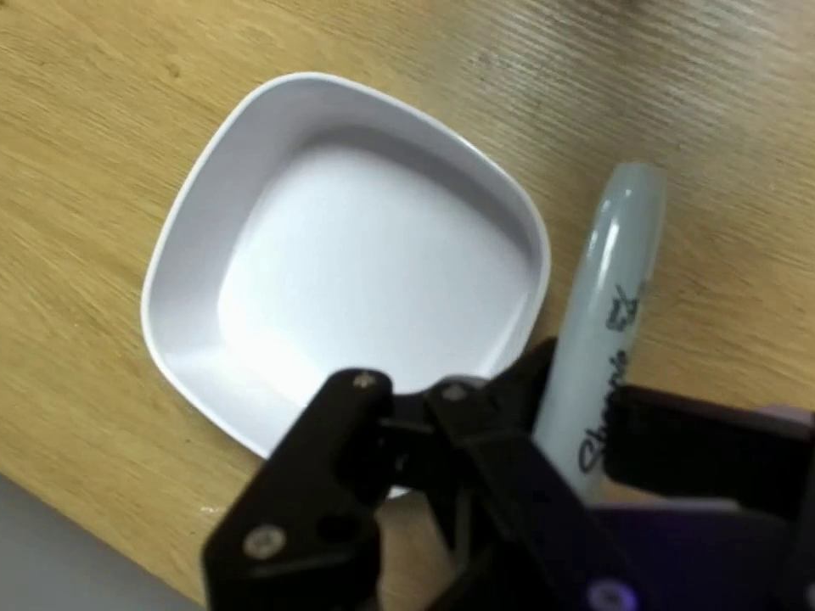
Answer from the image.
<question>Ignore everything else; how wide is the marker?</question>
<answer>~16 millimeters</answer>
